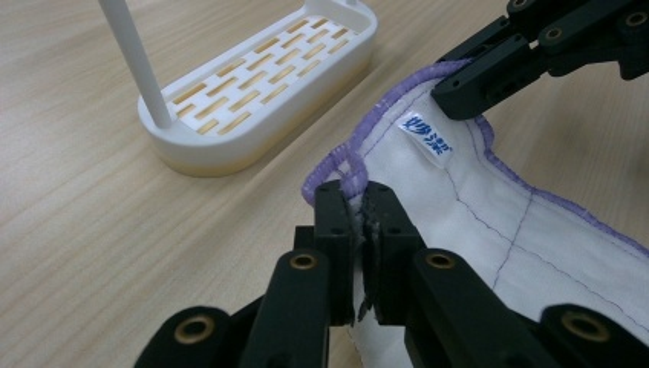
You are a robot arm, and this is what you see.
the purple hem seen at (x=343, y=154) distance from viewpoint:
12cm
